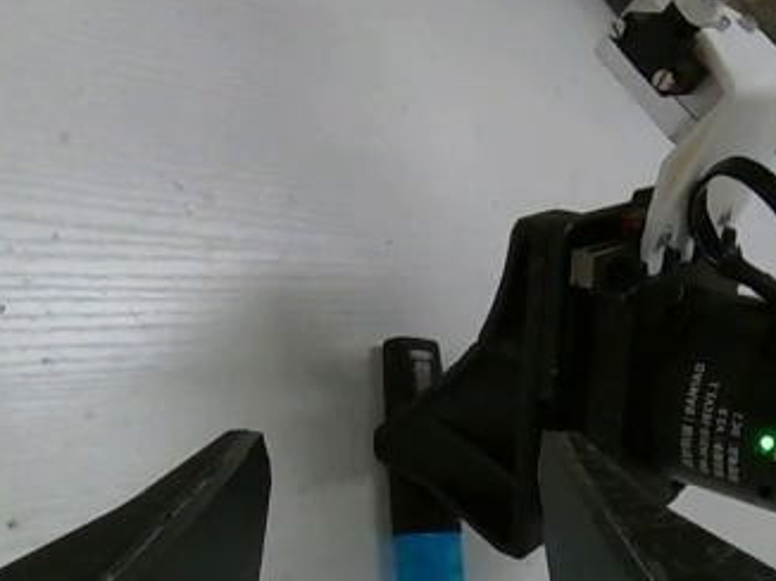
- does the blue cap fall within 9 cm of gripper tips
- No
